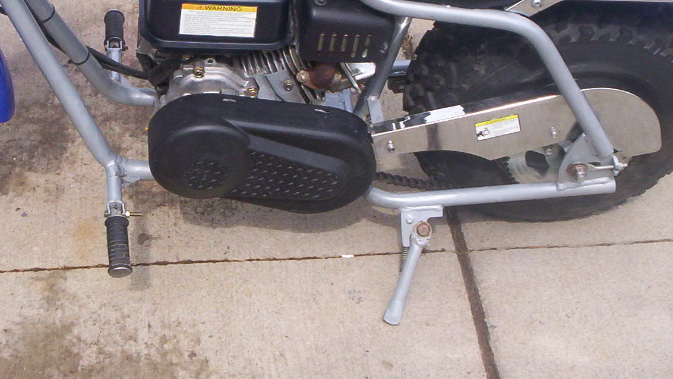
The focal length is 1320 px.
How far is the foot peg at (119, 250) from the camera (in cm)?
196.6
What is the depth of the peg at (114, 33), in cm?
231.6
